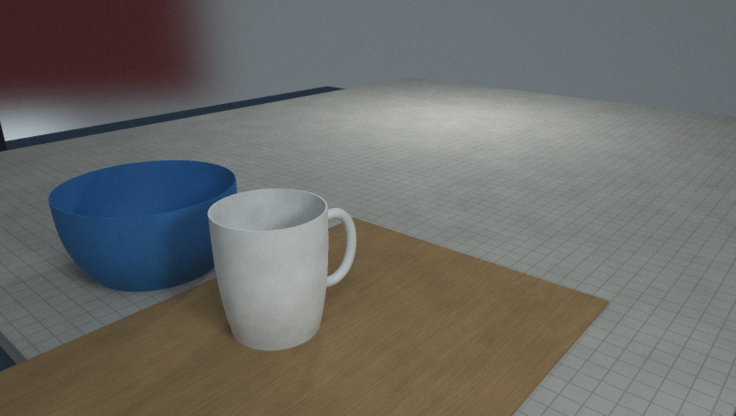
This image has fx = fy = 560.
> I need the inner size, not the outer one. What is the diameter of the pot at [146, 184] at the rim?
18.4 centimeters
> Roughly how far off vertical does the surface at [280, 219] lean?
1°
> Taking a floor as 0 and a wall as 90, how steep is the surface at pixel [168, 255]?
77°
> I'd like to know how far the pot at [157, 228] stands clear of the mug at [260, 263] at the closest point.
5.7 centimeters
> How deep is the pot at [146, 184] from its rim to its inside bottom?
8.9 centimeters
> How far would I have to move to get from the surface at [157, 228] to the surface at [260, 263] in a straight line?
14.7 centimeters
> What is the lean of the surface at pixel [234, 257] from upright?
1°
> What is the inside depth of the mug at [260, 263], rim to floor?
11.2 centimeters
